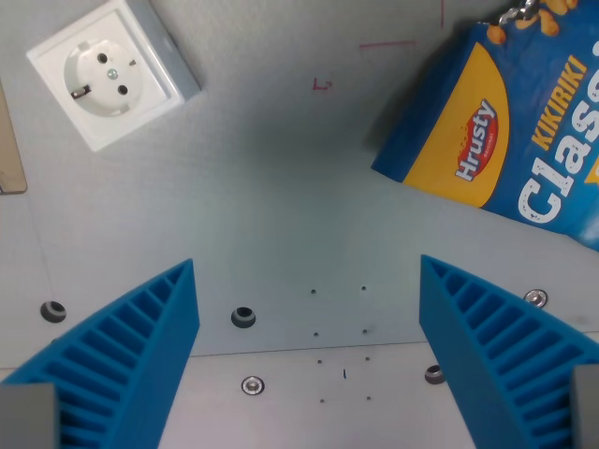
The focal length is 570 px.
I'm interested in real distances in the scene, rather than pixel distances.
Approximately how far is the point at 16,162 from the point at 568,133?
0.34 meters

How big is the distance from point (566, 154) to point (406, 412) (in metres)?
0.24

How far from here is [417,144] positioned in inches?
12.99

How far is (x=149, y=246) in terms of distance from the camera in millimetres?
392

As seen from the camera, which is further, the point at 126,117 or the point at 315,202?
the point at 315,202

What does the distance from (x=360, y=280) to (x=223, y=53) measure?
0.18m

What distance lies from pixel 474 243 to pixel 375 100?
124 mm

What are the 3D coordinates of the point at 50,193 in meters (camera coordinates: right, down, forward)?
(-0.163, -0.029, 0.374)

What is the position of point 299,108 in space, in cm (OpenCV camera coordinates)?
(-0.1, -8.0, 35.4)

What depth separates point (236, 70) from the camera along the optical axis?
1.127ft

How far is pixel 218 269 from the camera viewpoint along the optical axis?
15.77 inches

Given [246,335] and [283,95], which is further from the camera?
[246,335]

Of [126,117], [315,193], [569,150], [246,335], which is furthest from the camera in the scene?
[246,335]

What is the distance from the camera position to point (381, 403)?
1.491 ft

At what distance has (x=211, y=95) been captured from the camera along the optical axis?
34.9 cm

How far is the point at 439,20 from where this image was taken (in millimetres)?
334

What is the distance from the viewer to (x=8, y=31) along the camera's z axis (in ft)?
1.08

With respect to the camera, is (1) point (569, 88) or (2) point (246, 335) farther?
(2) point (246, 335)

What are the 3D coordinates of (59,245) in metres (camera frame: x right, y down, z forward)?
(-0.164, 0.005, 0.390)

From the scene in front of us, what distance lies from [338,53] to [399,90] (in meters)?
0.04

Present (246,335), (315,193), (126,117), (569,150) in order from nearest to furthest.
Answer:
(126,117) → (569,150) → (315,193) → (246,335)

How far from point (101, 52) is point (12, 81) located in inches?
2.98

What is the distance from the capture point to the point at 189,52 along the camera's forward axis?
13.31 inches
